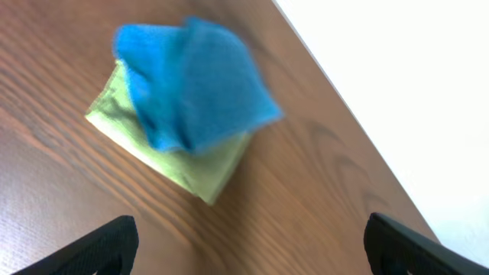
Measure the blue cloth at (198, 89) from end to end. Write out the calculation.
Physical size ~ 14.3 cm
Opposite edges: (173, 26), (220, 141)
Size in the image = sqrt((220 - 173)**2 + (141 - 26)**2) = 124 px
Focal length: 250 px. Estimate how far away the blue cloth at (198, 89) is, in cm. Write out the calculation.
Depth = focal length * physical size / size in the image = 250 * 14.3 / 124 = 28.8 cm
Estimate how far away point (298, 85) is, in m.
0.411
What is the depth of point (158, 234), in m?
0.280
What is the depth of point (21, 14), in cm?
22.2
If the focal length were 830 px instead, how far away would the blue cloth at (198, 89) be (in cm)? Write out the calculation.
Depth = focal length * physical size / size in the image = 830 * 14.3 / 124 = 95.7 cm
